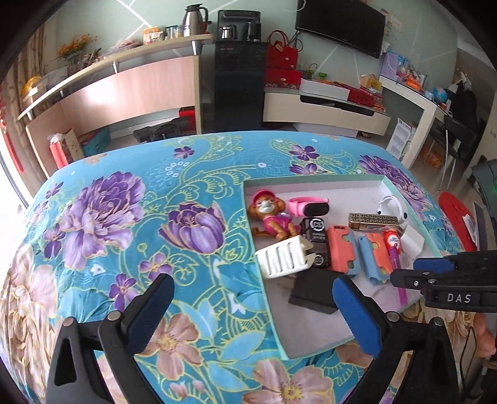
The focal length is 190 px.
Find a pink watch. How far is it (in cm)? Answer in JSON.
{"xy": [307, 206], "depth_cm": 22.5}
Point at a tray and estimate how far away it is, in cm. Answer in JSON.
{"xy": [303, 331], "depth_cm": 16.7}
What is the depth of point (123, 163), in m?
0.33
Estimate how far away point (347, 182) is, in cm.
30.9
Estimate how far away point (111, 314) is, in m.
0.06
